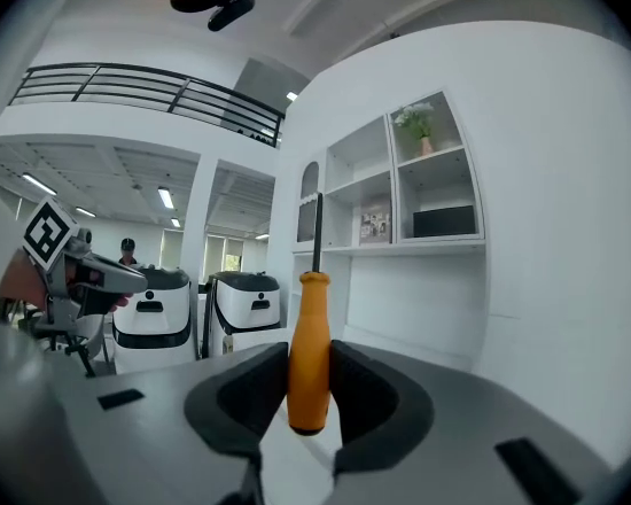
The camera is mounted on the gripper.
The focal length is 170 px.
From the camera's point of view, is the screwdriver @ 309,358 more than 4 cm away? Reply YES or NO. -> YES
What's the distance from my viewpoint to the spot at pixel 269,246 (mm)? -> 2026 mm, roughly.
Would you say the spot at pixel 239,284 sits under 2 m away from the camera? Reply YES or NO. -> YES
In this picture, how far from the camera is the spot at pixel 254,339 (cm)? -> 83.7 cm from the camera.
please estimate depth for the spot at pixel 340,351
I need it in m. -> It's roughly 0.091 m from the lens.
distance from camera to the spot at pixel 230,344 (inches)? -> Close to 33.5 in.
